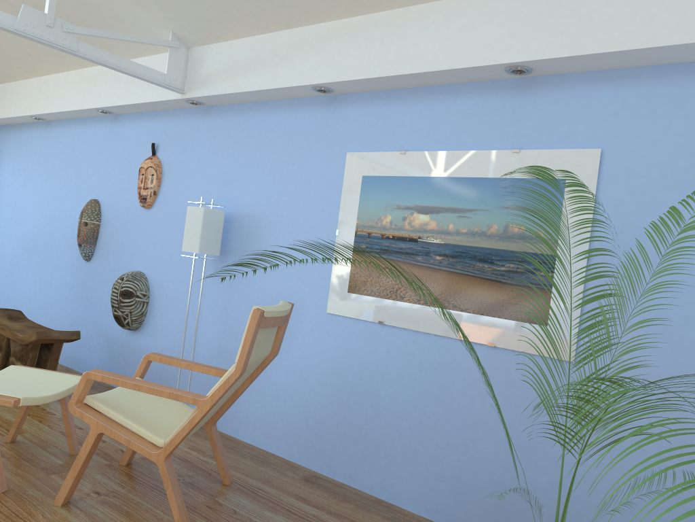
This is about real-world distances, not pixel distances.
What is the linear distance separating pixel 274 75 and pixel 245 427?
220 centimetres

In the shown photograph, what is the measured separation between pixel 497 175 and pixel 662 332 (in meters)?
1.01

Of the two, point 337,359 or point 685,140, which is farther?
point 337,359

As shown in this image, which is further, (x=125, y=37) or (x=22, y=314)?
(x=22, y=314)

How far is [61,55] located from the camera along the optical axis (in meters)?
4.99

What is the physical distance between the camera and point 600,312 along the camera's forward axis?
1798mm

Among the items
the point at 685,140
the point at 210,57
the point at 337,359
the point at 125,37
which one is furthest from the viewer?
the point at 210,57

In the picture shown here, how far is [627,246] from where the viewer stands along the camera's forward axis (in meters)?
2.53

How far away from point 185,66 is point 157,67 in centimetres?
36

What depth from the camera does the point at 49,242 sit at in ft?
18.4

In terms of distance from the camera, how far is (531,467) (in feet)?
8.88

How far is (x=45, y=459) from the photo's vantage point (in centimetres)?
313

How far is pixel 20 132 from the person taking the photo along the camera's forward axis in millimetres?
6183

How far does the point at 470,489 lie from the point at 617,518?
26.0 inches

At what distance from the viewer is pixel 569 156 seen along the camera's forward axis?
2.70m

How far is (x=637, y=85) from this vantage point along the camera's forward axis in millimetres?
2558

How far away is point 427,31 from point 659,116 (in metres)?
1.16

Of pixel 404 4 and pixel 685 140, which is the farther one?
pixel 404 4

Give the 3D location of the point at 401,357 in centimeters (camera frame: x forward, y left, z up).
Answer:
(317, -28, -51)

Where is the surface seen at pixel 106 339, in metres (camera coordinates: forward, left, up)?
(4.90, 1.97, -0.64)

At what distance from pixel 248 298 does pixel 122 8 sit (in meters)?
2.11

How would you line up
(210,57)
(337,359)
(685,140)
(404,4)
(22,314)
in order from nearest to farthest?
(685,140) < (404,4) < (337,359) < (210,57) < (22,314)

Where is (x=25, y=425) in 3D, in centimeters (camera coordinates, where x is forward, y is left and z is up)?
(362, 194, -99)
